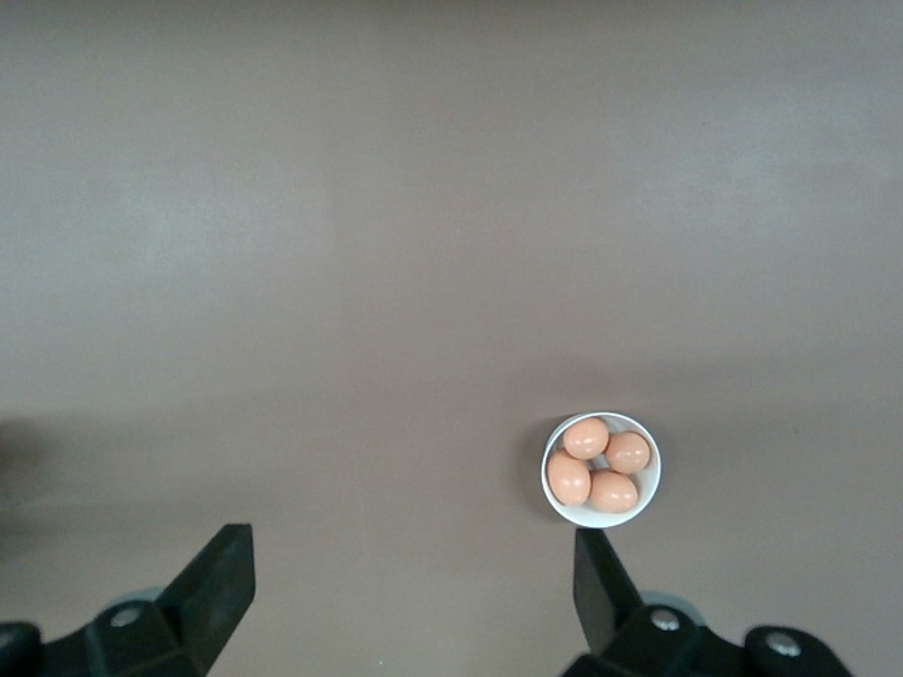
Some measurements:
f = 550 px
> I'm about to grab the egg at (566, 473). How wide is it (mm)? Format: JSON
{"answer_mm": 41}
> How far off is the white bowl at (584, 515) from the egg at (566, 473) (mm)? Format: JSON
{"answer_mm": 52}
